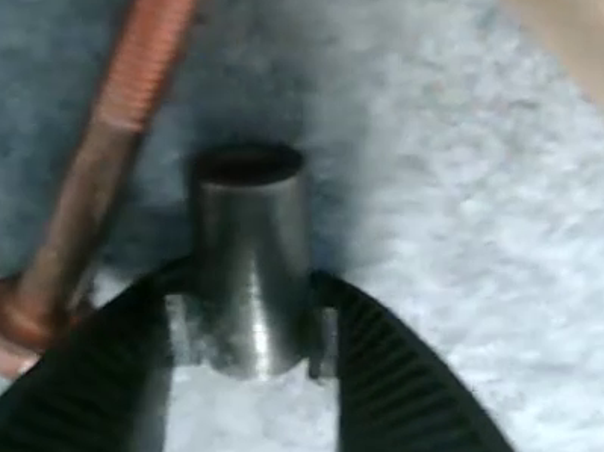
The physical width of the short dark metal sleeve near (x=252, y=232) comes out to 0.018 m.
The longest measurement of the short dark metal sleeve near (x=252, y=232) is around 0.036 m.
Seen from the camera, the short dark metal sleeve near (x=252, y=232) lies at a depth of 0.097 m.
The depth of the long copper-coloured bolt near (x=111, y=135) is 0.102 m.
